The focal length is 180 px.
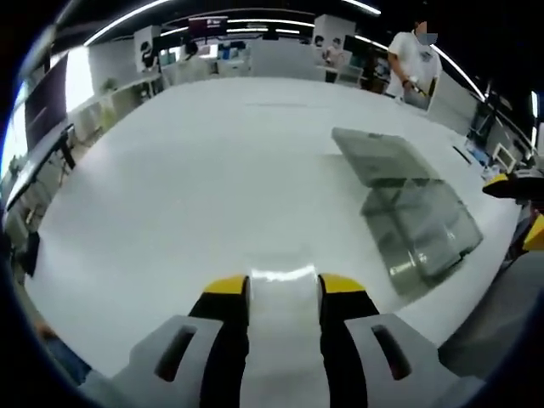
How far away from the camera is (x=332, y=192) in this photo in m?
0.220

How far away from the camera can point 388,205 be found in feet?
0.485

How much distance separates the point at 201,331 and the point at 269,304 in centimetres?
8.5

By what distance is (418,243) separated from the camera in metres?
0.119

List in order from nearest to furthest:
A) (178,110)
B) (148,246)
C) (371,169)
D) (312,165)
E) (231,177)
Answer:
1. (148,246)
2. (371,169)
3. (231,177)
4. (312,165)
5. (178,110)

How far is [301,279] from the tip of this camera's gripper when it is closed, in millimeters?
33

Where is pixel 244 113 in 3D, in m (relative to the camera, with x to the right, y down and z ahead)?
(-0.084, -0.205, 0.395)

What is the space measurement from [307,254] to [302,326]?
0.067m

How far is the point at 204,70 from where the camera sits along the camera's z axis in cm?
160.5

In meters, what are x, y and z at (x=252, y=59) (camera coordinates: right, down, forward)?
(-0.167, -0.840, 0.849)

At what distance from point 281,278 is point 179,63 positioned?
2276 mm

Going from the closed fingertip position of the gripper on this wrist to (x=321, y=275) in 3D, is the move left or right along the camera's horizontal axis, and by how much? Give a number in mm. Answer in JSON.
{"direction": "right", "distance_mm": 29}

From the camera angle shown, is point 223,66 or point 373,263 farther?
point 223,66

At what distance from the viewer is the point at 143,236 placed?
0.153 metres

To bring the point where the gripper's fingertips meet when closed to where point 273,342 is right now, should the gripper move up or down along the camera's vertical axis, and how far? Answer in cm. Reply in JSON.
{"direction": "down", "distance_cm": 5.6}

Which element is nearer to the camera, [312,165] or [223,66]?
[312,165]

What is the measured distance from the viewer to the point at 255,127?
338 mm

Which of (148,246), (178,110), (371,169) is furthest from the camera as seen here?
(178,110)

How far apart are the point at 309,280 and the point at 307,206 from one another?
0.085 m

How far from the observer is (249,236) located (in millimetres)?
169

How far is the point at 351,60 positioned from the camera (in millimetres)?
2423

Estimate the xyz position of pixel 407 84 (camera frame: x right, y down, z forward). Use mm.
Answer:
(959, -855, 891)

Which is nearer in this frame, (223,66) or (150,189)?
(150,189)

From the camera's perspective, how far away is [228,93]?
0.548 metres

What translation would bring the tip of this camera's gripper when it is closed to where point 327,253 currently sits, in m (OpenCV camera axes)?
(0.048, 0.001, 0.036)

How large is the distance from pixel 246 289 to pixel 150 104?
818 mm

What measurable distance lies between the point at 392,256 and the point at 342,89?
0.959 metres
